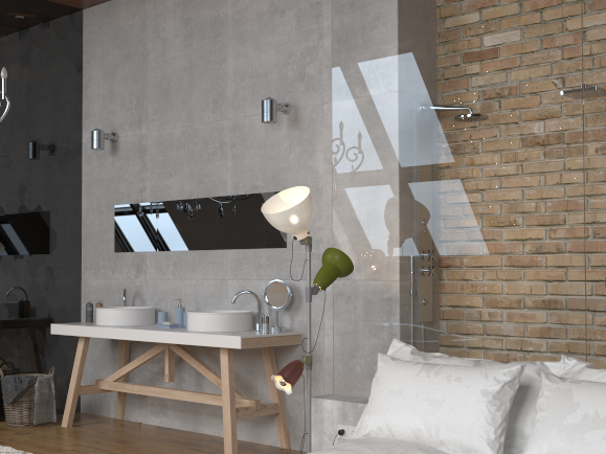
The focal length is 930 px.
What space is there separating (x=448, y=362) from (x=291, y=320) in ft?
6.58

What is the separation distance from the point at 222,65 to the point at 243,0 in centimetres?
47

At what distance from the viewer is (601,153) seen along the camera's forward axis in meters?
4.12

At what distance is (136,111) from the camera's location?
721cm

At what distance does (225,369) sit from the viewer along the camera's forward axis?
19.0 feet

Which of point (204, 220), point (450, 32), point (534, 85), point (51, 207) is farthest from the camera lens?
point (51, 207)

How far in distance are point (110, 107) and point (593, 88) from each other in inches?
171

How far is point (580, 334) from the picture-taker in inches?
163

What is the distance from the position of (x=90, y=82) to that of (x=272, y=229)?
7.96 feet

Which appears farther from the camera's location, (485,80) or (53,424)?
(53,424)

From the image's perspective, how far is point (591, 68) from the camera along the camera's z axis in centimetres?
416

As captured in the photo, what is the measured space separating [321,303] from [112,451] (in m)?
1.65

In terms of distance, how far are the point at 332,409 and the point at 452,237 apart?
1.07 metres

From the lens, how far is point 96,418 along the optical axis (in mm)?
7197

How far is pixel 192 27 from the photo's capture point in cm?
682

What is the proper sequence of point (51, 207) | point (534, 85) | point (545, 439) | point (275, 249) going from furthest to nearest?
point (51, 207) > point (275, 249) > point (534, 85) > point (545, 439)

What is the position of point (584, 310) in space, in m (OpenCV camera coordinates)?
(1.22, 0.36, 4.14)

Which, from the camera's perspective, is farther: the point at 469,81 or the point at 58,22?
the point at 58,22

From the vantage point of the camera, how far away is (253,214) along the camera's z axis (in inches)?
249

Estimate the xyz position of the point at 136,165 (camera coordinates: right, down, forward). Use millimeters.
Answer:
(-1299, -478, 7180)

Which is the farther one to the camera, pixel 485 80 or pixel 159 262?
pixel 159 262

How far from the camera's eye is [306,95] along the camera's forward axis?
6.07 metres

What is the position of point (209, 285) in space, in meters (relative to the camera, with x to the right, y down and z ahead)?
(-0.67, 0.42, 6.59)
